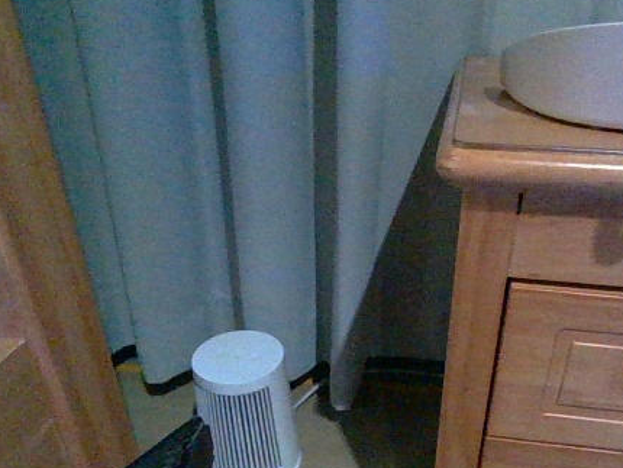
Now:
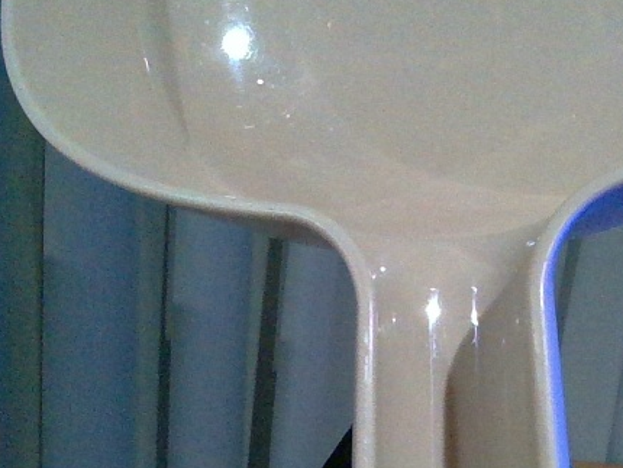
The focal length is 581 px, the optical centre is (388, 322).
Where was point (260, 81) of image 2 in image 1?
out of view
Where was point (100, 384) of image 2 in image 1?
[143, 95]
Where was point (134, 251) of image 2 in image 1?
out of view
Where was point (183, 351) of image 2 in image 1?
[226, 50]
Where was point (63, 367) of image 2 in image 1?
[100, 75]
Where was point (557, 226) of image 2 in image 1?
moved
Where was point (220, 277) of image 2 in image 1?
out of view
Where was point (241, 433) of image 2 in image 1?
[299, 148]
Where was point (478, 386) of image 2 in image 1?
moved
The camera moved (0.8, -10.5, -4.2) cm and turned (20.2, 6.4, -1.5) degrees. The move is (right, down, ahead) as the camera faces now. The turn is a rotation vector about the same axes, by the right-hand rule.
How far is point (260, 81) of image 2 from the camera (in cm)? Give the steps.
In image 1: out of view, so can't triangulate
Estimated depth ≈ 18.4 cm
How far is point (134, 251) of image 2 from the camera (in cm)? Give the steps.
In image 1: out of view, so can't triangulate
Estimated depth ≈ 68.7 cm
